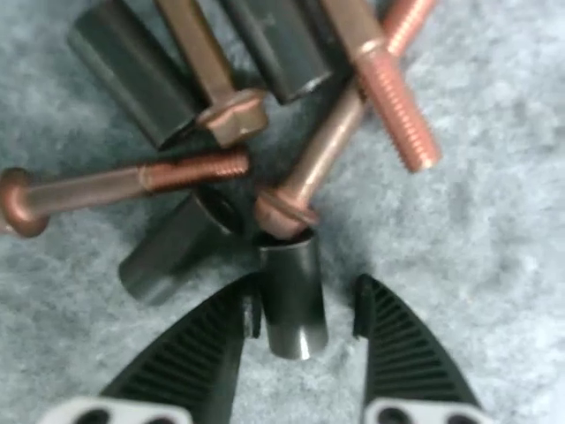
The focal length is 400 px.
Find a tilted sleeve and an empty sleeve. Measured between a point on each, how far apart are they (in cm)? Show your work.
Tilted sleeve: at (172, 248), depth ≈ 10.0 cm
Empty sleeve: at (291, 301), depth ≈ 10.4 cm
Difference in the image plane ≈ 3.3 cm
Depth difference = 10.4 - 10.0 = 0.4 cm
Straight-line distance = √(difference in the image plane² + depth difference²) = √(3.3² + 0.4²) = 3.3 cm
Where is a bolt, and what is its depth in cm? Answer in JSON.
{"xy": [318, 169], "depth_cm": 9.7}
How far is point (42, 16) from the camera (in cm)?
9.8
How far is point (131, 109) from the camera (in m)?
0.092
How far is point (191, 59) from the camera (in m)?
0.090
